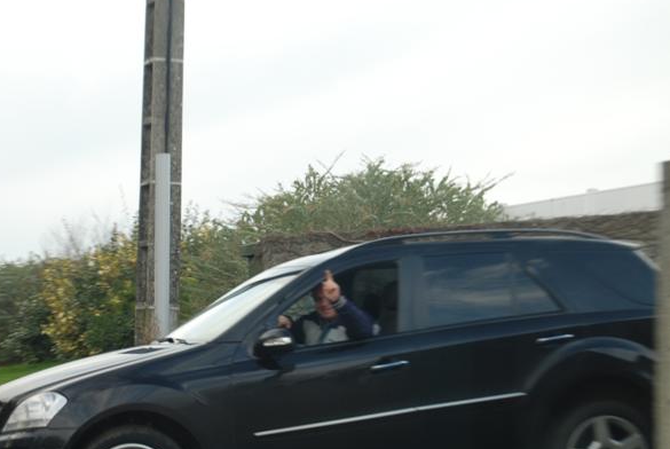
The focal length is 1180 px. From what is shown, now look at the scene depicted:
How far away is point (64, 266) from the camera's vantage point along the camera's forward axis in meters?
17.7

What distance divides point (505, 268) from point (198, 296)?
871 cm

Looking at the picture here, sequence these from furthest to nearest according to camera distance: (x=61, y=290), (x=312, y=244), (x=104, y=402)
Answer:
(x=61, y=290)
(x=312, y=244)
(x=104, y=402)

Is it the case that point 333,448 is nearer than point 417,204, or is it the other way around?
point 333,448

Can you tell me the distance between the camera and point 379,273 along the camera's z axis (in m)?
7.80

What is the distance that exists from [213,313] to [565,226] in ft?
15.2

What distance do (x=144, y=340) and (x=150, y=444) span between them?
14.9 feet

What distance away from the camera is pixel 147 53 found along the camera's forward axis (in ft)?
39.9

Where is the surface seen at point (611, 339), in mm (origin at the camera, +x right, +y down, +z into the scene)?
(1782, 744, 7674)

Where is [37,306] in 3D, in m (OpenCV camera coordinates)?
(-4.56, 1.25, 17.98)

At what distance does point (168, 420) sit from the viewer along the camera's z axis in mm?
7179

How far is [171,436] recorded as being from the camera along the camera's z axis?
7228 millimetres

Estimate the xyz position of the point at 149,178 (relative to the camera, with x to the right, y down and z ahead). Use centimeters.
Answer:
(-185, -46, 1178)

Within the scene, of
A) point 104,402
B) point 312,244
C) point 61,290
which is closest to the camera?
point 104,402

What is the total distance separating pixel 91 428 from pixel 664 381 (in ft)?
11.0

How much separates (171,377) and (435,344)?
168 centimetres

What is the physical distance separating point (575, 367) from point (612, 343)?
1.01ft

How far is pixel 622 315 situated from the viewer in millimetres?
7763

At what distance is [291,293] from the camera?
7677mm

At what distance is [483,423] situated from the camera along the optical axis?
7.41m

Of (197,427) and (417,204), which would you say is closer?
(197,427)

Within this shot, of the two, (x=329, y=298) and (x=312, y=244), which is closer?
(x=329, y=298)

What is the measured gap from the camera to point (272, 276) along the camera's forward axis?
8242 millimetres
